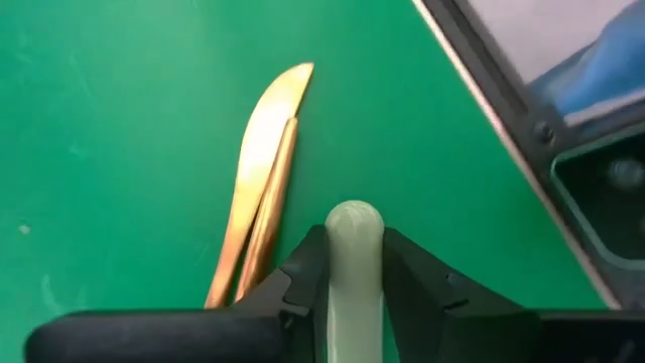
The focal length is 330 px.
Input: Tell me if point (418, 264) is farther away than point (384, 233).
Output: No
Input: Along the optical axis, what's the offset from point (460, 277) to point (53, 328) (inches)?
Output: -1.4
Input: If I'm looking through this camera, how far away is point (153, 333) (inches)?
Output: 1.4
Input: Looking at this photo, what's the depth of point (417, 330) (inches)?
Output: 2.9
